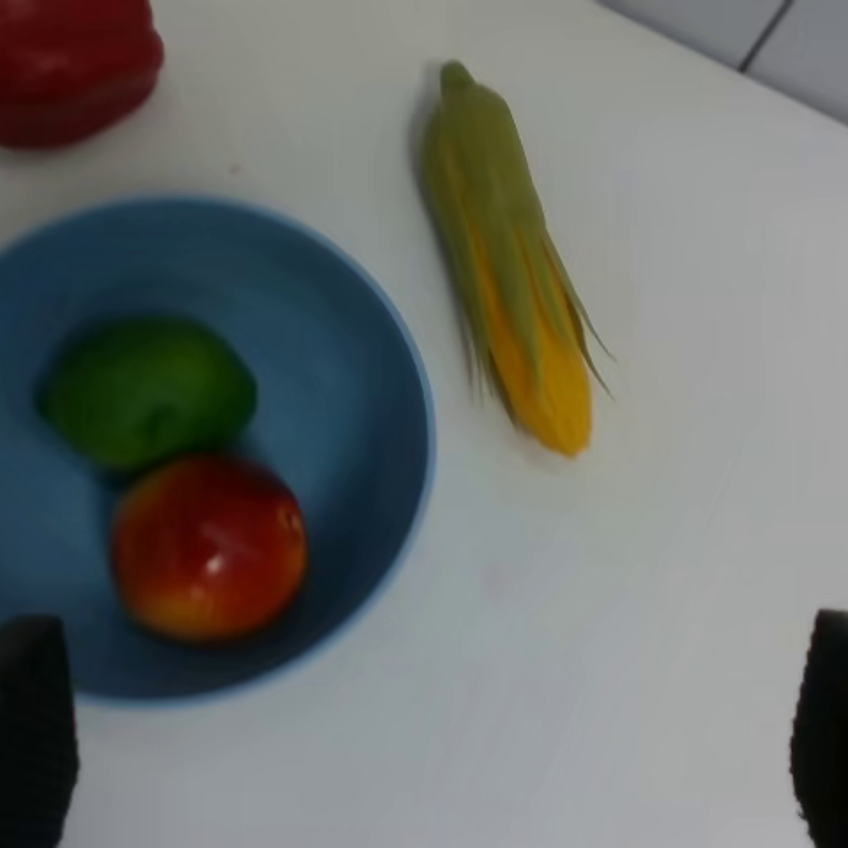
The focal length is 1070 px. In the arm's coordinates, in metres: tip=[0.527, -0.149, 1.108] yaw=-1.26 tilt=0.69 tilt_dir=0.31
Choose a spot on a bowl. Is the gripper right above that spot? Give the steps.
Bowl: pixel (0, 513)
Spot straight below the gripper: (392, 738)
Offset right in the picture ≈ -0.159 m
Offset up in the picture ≈ 0.089 m
Picture right, in the arm's axes = (cos(yaw), sin(yaw)) = (cos(-1.26), sin(-1.26)) = (0.306, -0.952)
Picture up, in the arm's axes = (-sin(yaw), cos(yaw)) = (0.952, 0.306)
Move = offset right × picture right + offset up × picture up = -0.159 × (0.306, -0.952) + 0.089 × (0.952, 0.306) = (0.036, 0.179) m
Goal = tip + move = (0.527, -0.149) + (0.036, 0.179) = (0.563, 0.030) m
Length of the move = √(0.036² + 0.179²) = 0.183 m
Lined up (within 0.02 m)? 0.183 ≥ 0.02, so no
